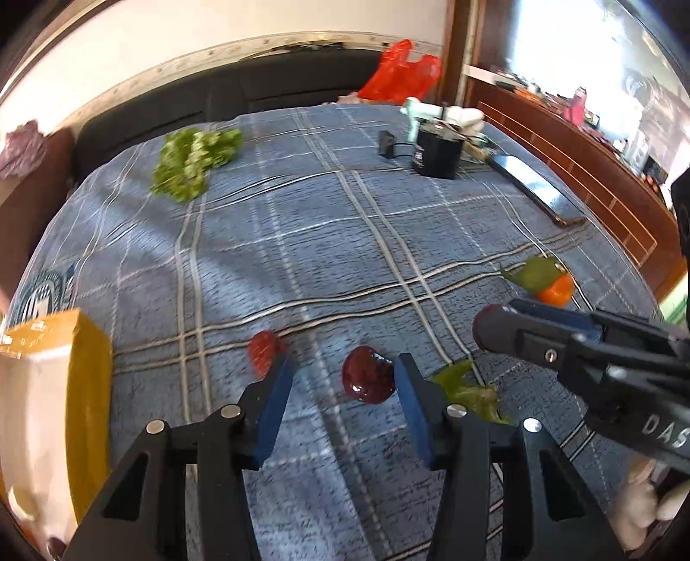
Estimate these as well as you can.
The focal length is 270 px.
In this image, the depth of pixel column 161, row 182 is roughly 25 centimetres.
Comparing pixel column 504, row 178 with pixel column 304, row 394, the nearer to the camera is pixel column 304, row 394.
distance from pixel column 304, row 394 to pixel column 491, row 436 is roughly 10 centimetres
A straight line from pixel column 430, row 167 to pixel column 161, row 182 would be 32 centimetres long.
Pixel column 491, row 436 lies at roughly 6 centimetres from the camera.
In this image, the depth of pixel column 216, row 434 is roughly 6 centimetres.
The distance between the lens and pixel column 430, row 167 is 26 centimetres.
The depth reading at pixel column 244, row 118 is 38 centimetres.
